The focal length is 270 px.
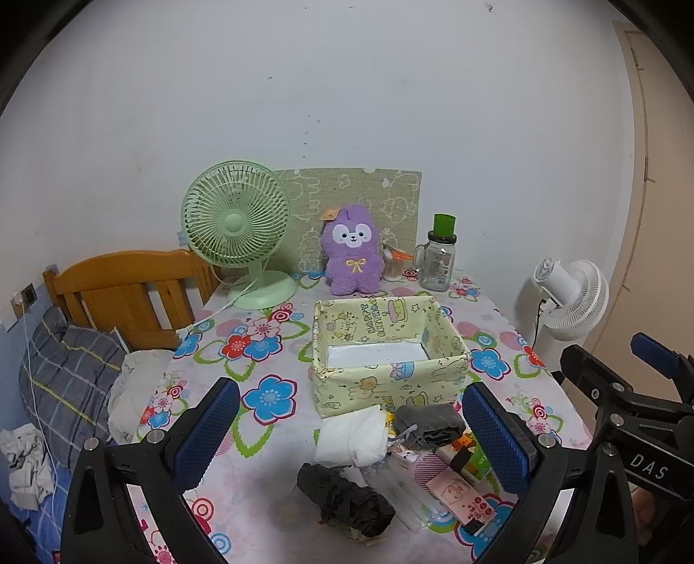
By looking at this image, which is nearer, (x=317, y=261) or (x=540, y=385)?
(x=540, y=385)

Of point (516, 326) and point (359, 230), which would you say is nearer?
point (359, 230)

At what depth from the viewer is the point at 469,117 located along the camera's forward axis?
0.538 meters

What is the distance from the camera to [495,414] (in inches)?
3.19

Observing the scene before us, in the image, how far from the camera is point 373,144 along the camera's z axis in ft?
1.893

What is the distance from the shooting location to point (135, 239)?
0.611 meters

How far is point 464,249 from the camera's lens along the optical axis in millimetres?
741

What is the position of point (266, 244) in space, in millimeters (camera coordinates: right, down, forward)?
(-160, -113, 486)

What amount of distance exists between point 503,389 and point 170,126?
37.60 inches

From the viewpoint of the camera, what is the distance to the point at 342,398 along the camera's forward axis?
305mm

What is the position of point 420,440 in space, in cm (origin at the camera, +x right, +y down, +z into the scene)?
(7.9, 15.2, 26.3)

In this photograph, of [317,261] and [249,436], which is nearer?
[249,436]

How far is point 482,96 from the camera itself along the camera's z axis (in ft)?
1.641

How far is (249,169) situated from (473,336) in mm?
524

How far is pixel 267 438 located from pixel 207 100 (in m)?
0.752

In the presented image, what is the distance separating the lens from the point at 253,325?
52.0 centimetres

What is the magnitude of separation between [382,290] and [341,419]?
39.5cm

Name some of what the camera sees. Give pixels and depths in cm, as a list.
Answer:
- grey roll (427,425): 25.8 cm
- crinkled black wad (344,498): 20.4 cm
- fabric box (390,382): 29.9 cm
